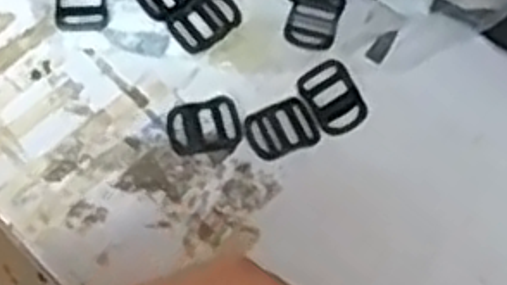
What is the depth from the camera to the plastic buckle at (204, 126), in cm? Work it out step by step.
Edges: (165, 127), (243, 127)
Physical size parallel to the image plane ≈ 3.9 cm
Size in the image = 243 - 165 = 78 px
Focal length ≈ 1070 px
Depth = focal length × physical size / size in the image = 1070 × 3.9 / 78 = 53.5 cm
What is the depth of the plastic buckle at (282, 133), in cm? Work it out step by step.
Edges: (246, 142), (311, 116)
Physical size parallel to the image plane ≈ 3.5 cm
Size in the image = √((311 - 246)² + (142 - 116)²) = 70 px
Depth = focal length × physical size / size in the image = 1070 × 3.5 / 70 = 53.5 cm
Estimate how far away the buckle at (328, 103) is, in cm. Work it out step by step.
Edges: (314, 67), (351, 131)
Physical size parallel to the image plane ≈ 3.7 cm
Size in the image = √((351 - 314)² + (131 - 67)²) = 74 px
Depth = focal length × physical size / size in the image = 1070 × 3.7 / 74 = 53.5 cm
